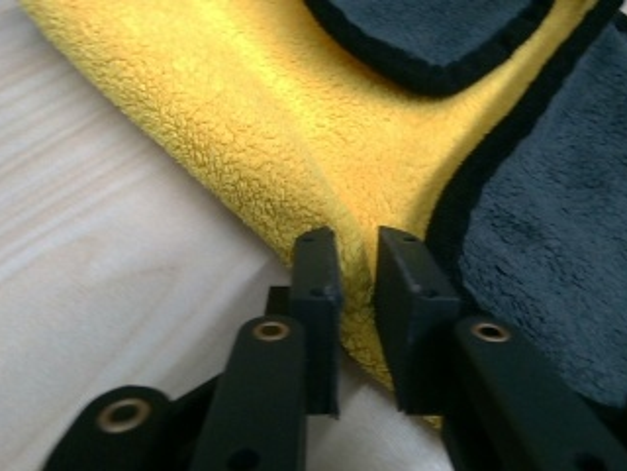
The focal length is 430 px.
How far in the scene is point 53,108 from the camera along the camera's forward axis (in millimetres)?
130

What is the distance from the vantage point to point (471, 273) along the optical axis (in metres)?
0.100

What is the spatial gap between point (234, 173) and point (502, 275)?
6.8cm

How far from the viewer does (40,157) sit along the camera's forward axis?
123 mm

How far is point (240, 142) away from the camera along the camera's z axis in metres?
0.102

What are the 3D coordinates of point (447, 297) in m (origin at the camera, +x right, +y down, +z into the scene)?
(0.023, 0.011, 0.072)

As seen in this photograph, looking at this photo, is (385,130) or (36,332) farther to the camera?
(385,130)

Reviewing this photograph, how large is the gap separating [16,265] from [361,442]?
0.319 ft

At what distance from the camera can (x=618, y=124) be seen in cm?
14.0

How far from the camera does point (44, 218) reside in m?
0.115

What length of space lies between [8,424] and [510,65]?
0.191 metres

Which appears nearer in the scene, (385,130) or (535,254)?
(535,254)

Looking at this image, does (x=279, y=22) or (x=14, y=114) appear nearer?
(x=14, y=114)

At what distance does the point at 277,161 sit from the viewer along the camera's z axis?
0.102 metres

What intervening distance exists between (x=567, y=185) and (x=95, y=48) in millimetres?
134

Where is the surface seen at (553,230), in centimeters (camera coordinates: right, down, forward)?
(6.2, -0.1, 10.9)

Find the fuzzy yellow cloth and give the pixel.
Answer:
(226, 108)

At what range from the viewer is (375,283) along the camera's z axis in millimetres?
97
